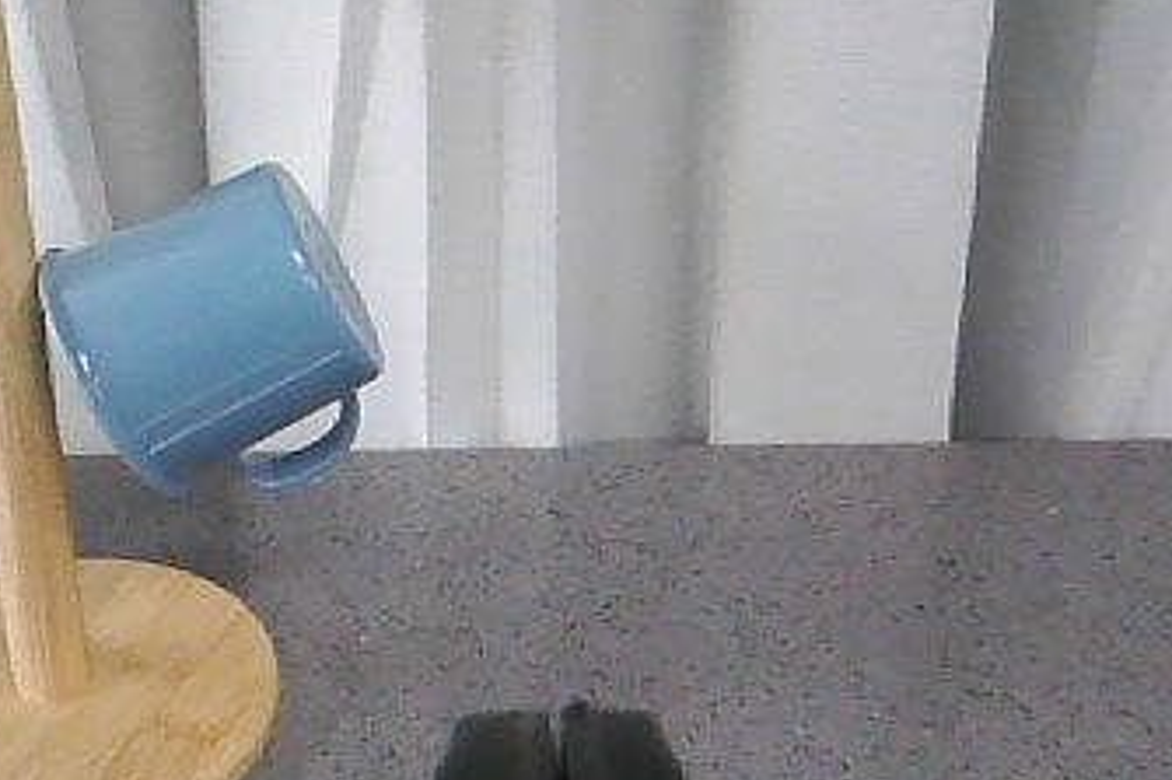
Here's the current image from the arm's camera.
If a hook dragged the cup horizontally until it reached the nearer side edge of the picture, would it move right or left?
left
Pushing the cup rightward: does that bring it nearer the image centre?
yes
